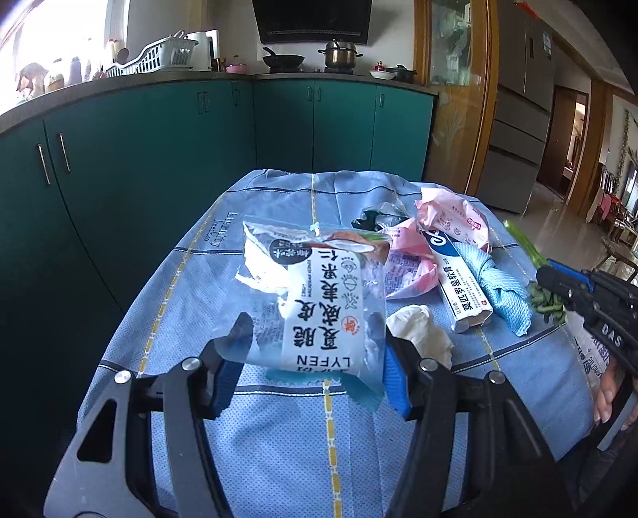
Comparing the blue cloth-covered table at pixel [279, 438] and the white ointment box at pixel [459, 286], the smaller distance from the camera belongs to the blue cloth-covered table.
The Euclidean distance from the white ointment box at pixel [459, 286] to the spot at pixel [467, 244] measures 92 mm.
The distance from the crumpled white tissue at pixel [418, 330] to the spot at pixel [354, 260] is 84 mm.
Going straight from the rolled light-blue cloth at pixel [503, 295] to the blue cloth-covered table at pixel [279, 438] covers 246 mm.
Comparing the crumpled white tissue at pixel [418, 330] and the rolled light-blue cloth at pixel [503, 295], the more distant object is the rolled light-blue cloth.
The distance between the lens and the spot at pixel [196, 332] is 193 mm.
